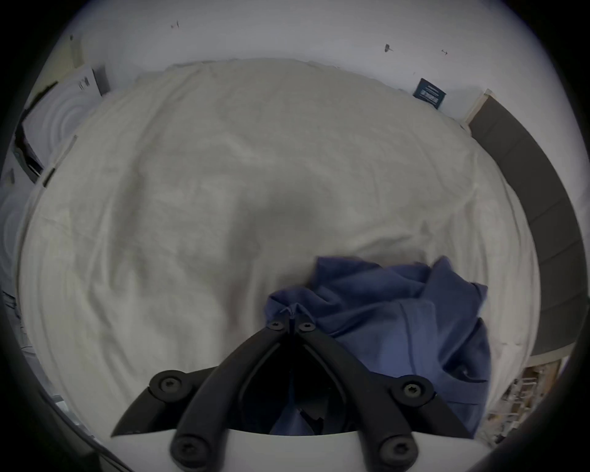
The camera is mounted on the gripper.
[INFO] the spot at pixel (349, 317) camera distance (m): 0.110
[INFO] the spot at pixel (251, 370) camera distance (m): 0.052
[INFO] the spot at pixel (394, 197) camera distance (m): 0.169
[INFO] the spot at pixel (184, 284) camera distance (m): 0.108
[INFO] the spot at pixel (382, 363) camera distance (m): 0.092
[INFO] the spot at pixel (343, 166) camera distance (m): 0.174
